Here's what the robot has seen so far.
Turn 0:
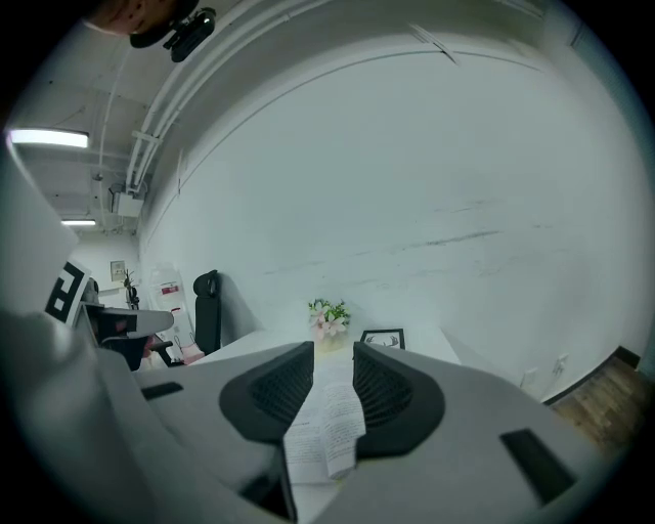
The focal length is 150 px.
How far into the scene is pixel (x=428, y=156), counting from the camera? 0.451 meters
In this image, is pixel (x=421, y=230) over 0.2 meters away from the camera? yes
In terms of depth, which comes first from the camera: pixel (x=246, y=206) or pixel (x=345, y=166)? pixel (x=345, y=166)
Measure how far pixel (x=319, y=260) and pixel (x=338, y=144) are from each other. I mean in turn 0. 0.519 meters
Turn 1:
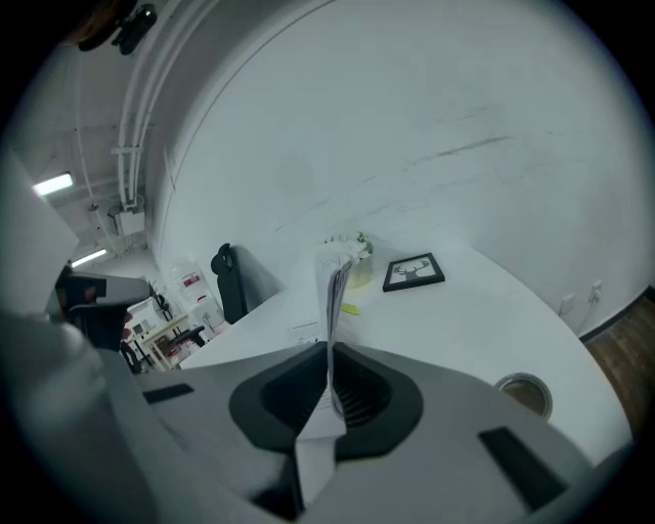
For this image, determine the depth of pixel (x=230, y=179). 0.757 meters
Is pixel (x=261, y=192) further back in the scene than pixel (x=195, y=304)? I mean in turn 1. no
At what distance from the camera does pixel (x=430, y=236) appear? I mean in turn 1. 0.463 meters
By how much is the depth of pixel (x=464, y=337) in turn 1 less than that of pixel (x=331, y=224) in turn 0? 0.442 meters
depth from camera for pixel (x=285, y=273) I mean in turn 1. 0.810 meters
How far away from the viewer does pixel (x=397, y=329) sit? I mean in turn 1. 0.253 meters
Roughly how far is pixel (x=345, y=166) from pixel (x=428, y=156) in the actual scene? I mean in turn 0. 0.330 meters
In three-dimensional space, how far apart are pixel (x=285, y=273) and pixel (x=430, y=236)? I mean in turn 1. 0.690 meters
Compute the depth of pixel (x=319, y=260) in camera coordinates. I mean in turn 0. 0.640 meters
